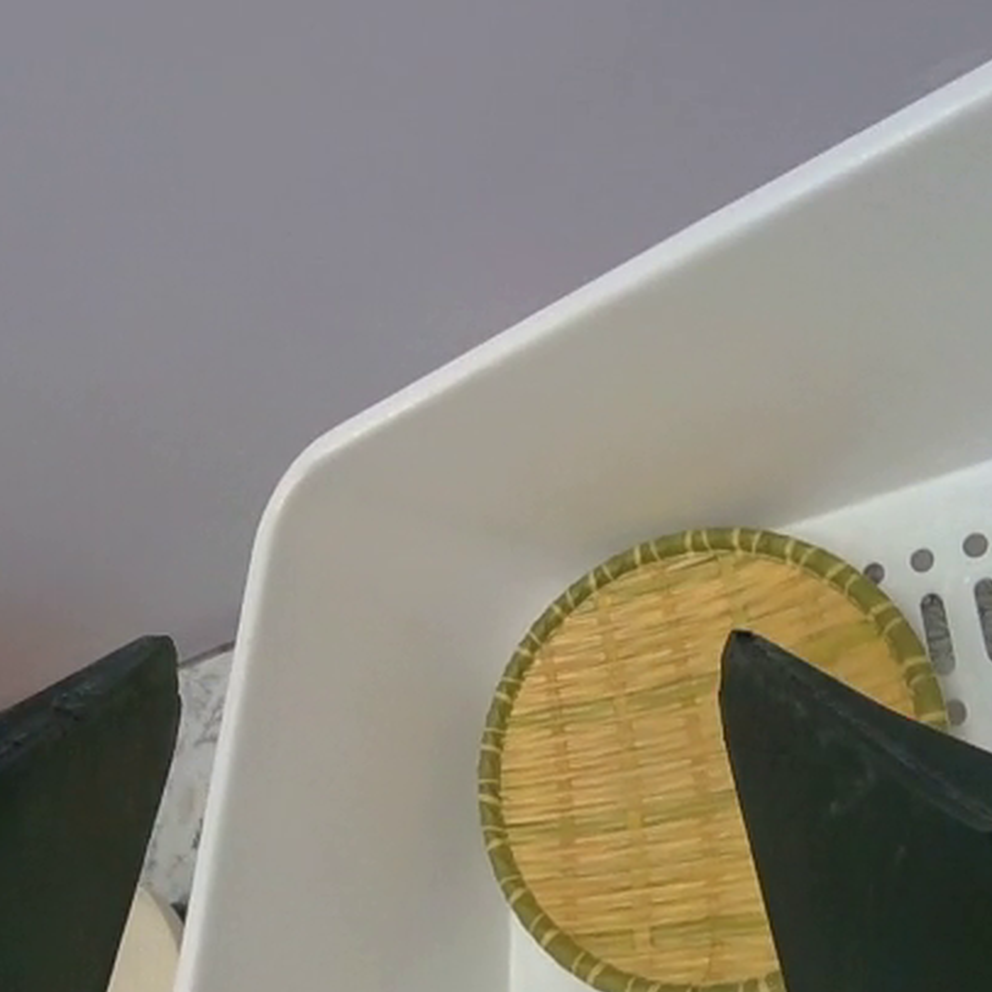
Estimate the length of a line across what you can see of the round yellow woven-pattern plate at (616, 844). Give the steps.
Real size ≈ 17.8 cm
Opposite edges: (567, 968), (812, 545)
Size in the image = sqrt((812 - 567)^2 + (968 - 545)^2) = 489 px
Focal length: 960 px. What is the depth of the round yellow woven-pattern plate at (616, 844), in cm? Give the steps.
Depth = focal length * real size / size in the image = 960 * 17.8 / 489 = 34.9 cm
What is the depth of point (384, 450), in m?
0.374
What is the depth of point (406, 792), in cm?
39.4
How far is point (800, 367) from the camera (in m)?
0.313
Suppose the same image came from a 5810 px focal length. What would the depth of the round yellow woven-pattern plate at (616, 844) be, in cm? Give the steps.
Depth = focal length * real size / size in the image = 5810 * 17.8 / 489 = 211.5 cm
